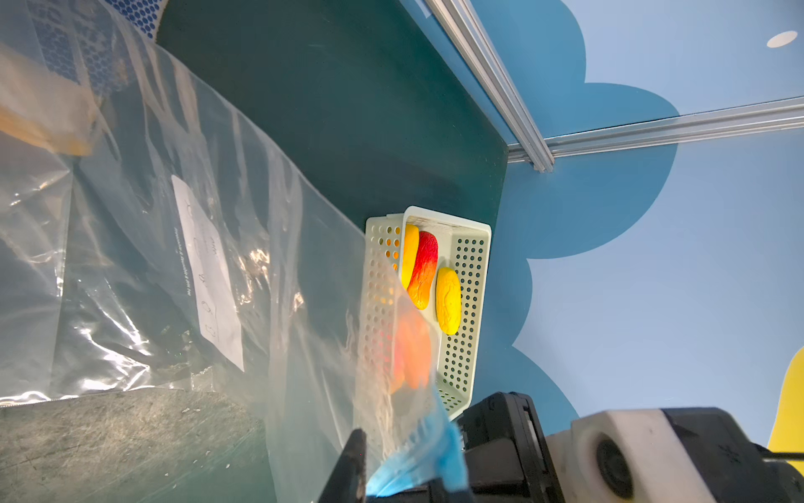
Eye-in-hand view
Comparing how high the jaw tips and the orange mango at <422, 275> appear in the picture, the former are lower.
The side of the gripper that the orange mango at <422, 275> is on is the right.
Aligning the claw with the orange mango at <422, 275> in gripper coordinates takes 4.0 cm to the right and 11.2 cm down.
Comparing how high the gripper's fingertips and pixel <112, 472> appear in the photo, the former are higher.
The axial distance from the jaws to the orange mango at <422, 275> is 32.3 cm.
